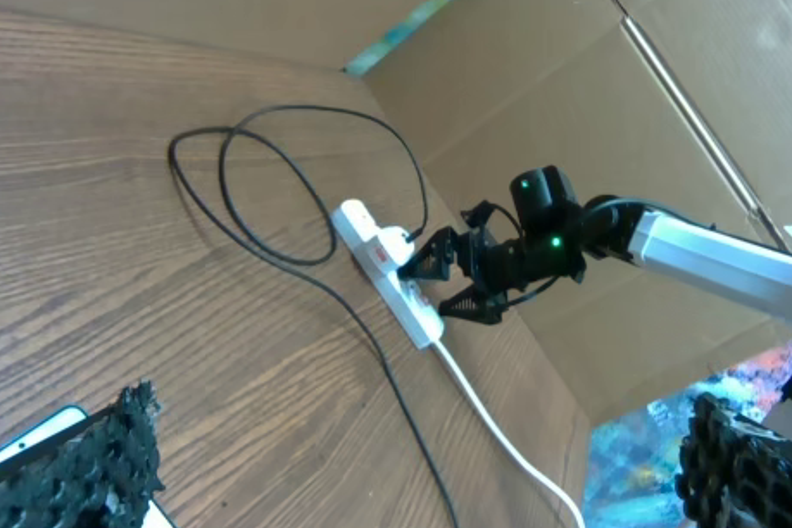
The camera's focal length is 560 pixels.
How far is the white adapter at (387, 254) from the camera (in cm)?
71.4
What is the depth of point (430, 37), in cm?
105.1
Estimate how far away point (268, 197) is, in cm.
62.1
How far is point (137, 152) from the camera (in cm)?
49.6
